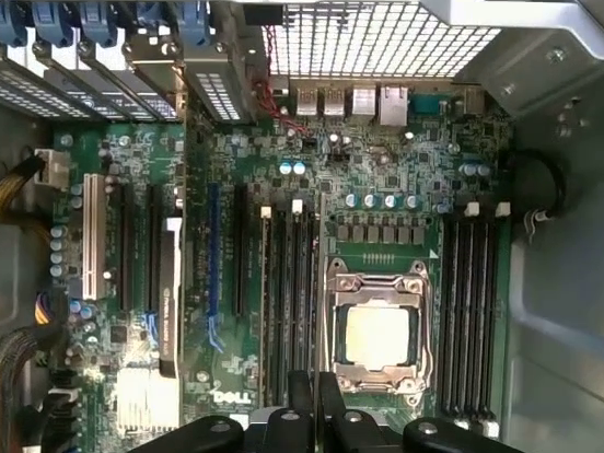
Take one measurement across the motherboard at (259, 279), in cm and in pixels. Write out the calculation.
Physical size ≈ 31.5 cm
Opposite edges: (57, 289), (507, 268)
Size in the image = √((507 - 57)² + (289 - 268)²) = 450 px
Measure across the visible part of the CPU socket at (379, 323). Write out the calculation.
Physical size ≈ 8.2 cm
Opposite edges: (379, 275), (379, 392)
Size in the image = 392 - 275 = 117 px
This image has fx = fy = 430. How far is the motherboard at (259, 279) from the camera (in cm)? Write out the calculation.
Distance = focal length · physical size / size in the image = 430 · 31.5 / 450 = 30.1 cm
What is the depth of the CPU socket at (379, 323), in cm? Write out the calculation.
Distance = focal length · physical size / size in the image = 430 · 8.2 / 117 = 30.1 cm
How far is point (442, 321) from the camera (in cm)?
29.8
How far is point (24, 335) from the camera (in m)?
0.23
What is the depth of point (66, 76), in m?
0.21
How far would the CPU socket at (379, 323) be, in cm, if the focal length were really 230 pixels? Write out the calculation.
Distance = focal length · physical size / size in the image = 230 · 8.2 / 117 = 16.1 cm
